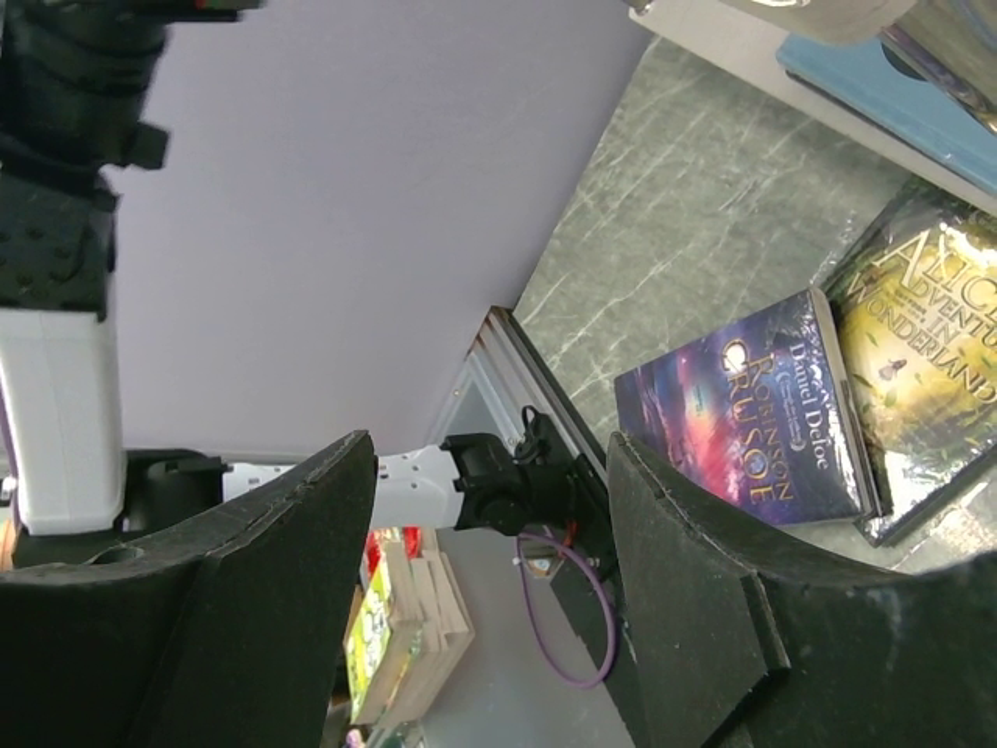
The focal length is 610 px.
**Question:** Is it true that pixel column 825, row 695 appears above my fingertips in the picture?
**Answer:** No

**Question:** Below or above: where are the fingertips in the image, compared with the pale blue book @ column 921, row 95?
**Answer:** Below

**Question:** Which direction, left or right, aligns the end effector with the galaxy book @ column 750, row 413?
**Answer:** Right

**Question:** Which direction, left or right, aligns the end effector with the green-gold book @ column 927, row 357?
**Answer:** Right

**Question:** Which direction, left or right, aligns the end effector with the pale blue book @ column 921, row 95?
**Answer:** Right

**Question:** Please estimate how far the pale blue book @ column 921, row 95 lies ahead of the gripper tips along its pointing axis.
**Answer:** 22.9 centimetres

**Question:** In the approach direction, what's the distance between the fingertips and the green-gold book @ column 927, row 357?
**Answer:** 16.2 centimetres

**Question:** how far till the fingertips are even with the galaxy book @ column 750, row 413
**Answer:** 17.9 centimetres

